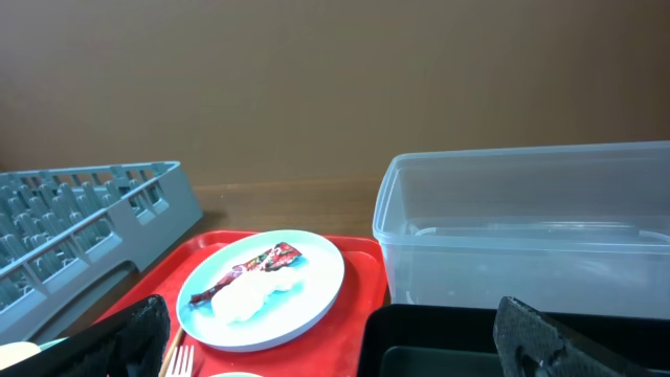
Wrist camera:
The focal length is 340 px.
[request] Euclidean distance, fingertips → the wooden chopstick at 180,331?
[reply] approx. 12.4 inches
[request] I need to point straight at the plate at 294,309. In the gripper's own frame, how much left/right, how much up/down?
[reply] 1.5 inches to the left, 7.3 inches down
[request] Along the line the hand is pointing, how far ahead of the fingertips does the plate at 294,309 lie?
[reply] approx. 7.5 inches
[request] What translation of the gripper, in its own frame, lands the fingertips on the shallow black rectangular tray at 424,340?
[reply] 3.1 inches to the right, 6.6 inches down, 5.4 inches forward
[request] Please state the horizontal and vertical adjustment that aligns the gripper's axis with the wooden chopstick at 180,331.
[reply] 6.1 inches to the left, 8.1 inches down
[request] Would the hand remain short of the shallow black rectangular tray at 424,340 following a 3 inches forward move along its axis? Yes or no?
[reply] yes
